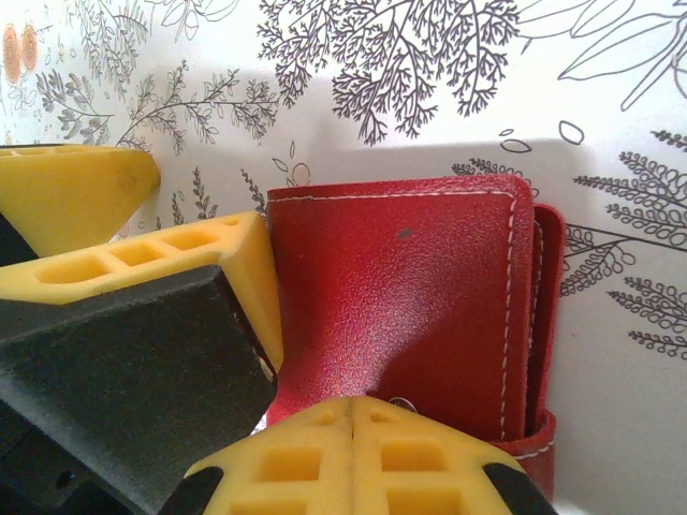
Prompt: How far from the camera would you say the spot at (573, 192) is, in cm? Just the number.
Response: 7.9

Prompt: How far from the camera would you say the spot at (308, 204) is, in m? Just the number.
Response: 0.099

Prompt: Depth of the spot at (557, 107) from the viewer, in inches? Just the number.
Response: 3.1

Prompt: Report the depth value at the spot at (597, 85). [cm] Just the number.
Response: 7.5

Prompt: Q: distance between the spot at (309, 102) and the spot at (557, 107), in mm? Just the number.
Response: 66

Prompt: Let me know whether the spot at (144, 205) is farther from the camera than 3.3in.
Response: Yes.

